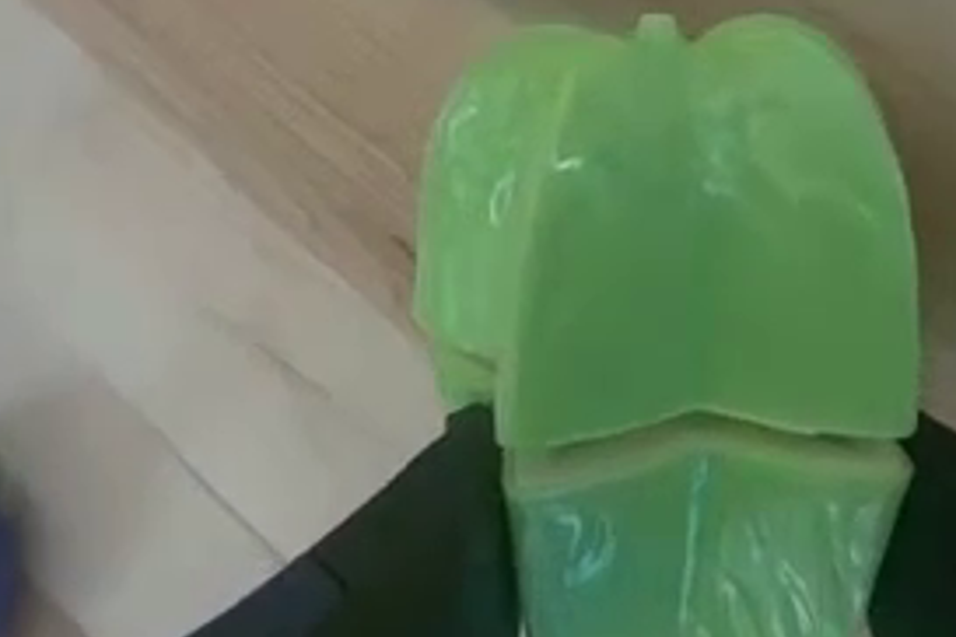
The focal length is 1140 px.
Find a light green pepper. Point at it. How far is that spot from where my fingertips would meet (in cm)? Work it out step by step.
Where the fingertips would meet: pixel (691, 444), depth ≈ 10.9 cm
Light green pepper: pixel (674, 316), depth ≈ 8.8 cm
Forward = object depth - fingertip depth = 8.8 - 10.9 = -2.1 cm
Right of the fingertips ≈ -0.3 cm
Down from the fingertips ≈ -1.3 cm
Straight-line distance = sqrt(forward^2 + right^2 + down^2) = sqrt((-2.1)^2 + (-0.3)^2 + (-1.3)^2) = 2.5 cm
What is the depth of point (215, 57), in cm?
15.7
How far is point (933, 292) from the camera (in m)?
0.122
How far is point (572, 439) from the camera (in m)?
0.091
